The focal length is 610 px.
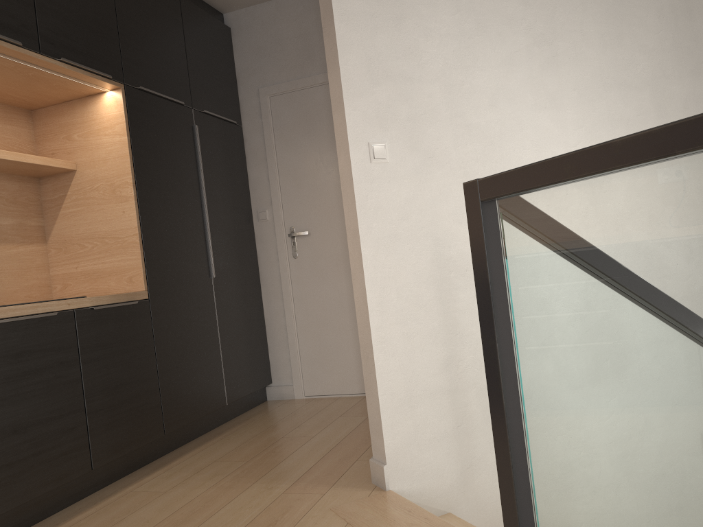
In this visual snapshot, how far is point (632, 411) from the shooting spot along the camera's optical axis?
1.04 m

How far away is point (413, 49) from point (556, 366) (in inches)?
64.3

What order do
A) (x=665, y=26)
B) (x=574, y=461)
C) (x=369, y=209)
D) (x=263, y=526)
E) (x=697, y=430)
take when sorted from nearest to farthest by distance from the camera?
(x=697, y=430), (x=574, y=461), (x=263, y=526), (x=369, y=209), (x=665, y=26)

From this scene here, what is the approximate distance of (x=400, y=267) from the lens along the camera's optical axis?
7.70 feet

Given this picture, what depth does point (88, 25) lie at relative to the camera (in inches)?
113

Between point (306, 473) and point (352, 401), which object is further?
point (352, 401)

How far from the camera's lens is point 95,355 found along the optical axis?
2.68 metres

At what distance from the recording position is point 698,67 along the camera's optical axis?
10.5 feet

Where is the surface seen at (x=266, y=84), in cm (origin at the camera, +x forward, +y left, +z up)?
(414, 58, 122)

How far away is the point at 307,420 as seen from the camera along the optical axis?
3.51m

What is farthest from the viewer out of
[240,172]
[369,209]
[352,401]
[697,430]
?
[240,172]

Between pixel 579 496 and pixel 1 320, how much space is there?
2.05m

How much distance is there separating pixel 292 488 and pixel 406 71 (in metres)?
1.71

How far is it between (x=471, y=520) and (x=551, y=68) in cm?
198

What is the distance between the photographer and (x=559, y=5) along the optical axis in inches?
110

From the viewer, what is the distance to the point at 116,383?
2.78 meters

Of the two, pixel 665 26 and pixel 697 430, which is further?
pixel 665 26

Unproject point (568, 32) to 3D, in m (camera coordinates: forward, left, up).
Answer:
(2.80, -1.00, 1.06)

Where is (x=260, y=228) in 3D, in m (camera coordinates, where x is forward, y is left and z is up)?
(4.19, 0.63, 0.24)

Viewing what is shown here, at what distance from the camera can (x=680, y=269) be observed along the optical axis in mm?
934

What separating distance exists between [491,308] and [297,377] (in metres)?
2.97

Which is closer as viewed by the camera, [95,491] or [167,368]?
[95,491]

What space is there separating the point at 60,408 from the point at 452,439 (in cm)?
158
